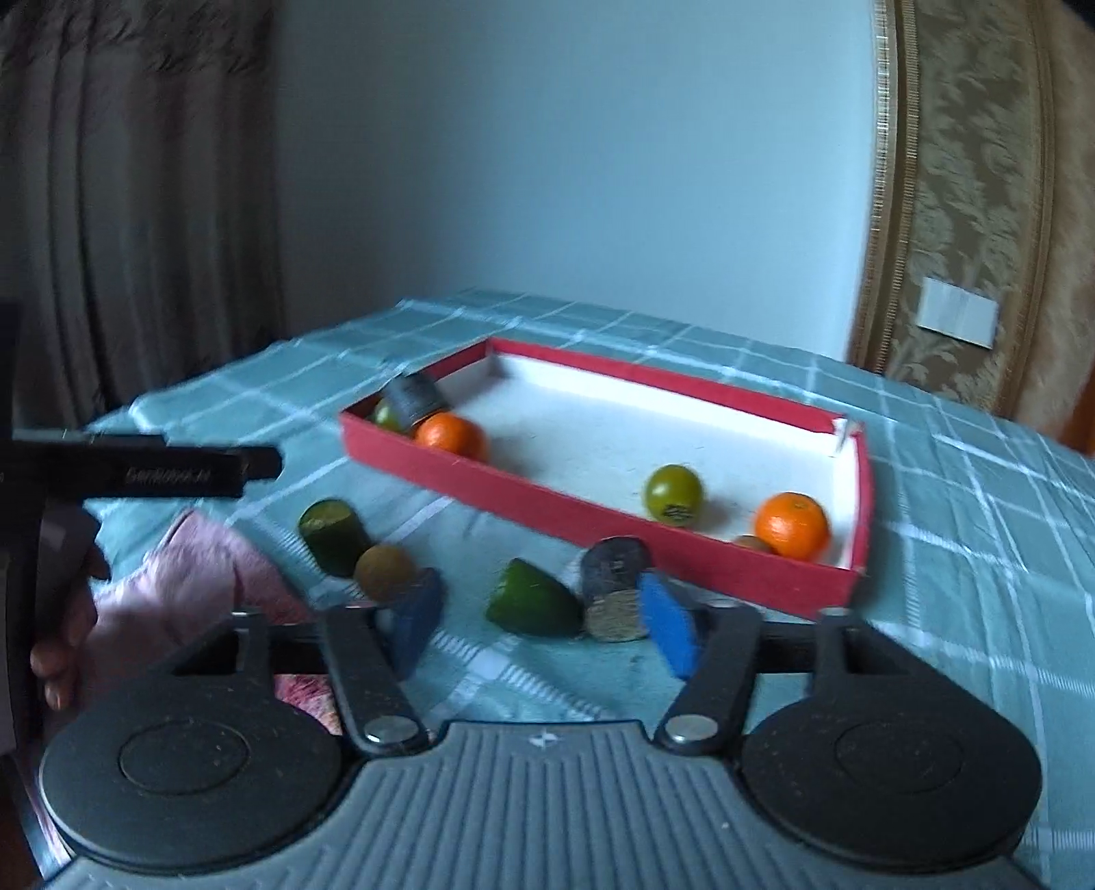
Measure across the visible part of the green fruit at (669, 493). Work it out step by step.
Physical size: about 3.3 cm
Opposite edges: (645, 486), (702, 503)
Apparent size = sqrt((702 - 645)^2 + (503 - 486)^2) = 59 px
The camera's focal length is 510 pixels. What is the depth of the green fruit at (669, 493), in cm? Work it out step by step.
Depth = focal length * physical size / apparent size = 510 * 3.3 / 59 = 28.5 cm
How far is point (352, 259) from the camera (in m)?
1.005
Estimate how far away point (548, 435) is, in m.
0.365
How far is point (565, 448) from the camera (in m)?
0.351
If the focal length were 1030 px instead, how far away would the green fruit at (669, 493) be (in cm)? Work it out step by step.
Depth = focal length * physical size / apparent size = 1030 * 3.3 / 59 = 57.6 cm
